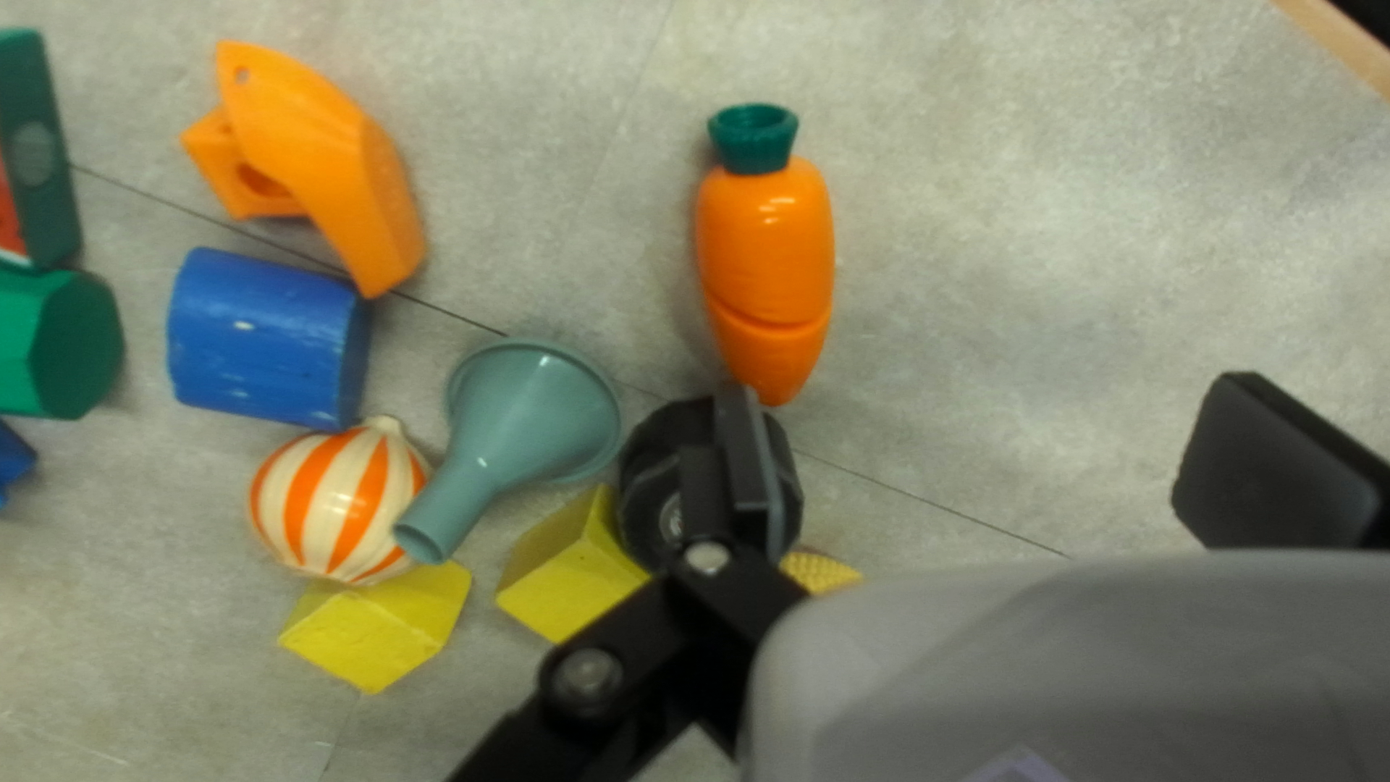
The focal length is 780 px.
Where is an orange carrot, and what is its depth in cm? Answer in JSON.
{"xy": [768, 261], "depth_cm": 18.3}
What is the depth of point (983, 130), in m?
0.20
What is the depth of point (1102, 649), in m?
0.07
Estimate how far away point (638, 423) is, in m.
0.25
